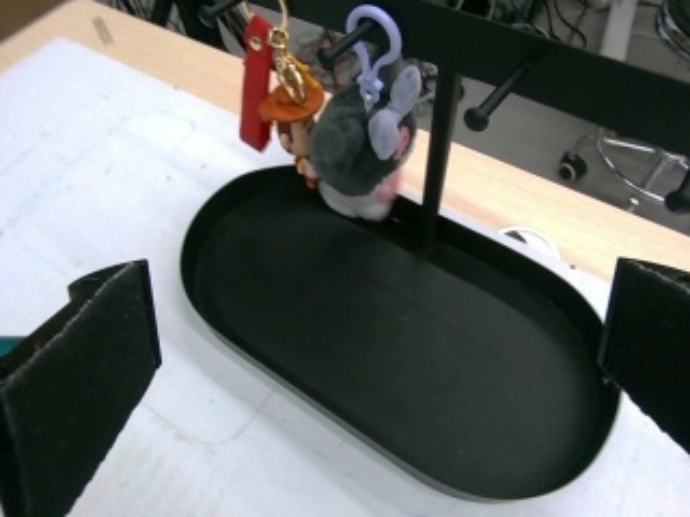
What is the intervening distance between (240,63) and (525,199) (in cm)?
33.3

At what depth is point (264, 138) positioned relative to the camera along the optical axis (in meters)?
0.295

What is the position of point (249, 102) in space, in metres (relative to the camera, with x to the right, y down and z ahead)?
(-0.057, -0.093, 0.276)

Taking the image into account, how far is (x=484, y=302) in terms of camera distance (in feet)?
1.066

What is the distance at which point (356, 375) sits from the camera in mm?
302

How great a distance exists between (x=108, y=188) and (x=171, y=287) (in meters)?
0.125

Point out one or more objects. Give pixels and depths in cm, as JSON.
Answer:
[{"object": "red tag", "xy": [255, 82], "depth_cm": 26.6}, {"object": "black oval tray", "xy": [389, 356], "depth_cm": 30.8}, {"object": "black peg rack", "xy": [540, 54], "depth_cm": 17.3}, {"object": "grey plush", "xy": [367, 145], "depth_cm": 25.0}]

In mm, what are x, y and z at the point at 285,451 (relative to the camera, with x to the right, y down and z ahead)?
(-36, 116, 280)

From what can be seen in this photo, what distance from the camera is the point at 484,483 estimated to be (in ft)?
0.873

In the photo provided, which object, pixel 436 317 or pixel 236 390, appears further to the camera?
pixel 436 317

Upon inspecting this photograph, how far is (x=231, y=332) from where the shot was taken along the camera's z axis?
32.0cm

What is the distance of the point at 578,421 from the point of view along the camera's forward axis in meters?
0.282

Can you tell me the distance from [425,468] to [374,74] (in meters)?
0.216

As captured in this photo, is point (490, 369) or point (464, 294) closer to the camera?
point (490, 369)

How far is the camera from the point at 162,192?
392mm

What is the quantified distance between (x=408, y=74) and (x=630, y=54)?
1548 millimetres

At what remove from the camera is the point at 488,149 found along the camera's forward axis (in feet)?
4.126

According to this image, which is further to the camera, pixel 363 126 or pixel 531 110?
pixel 531 110
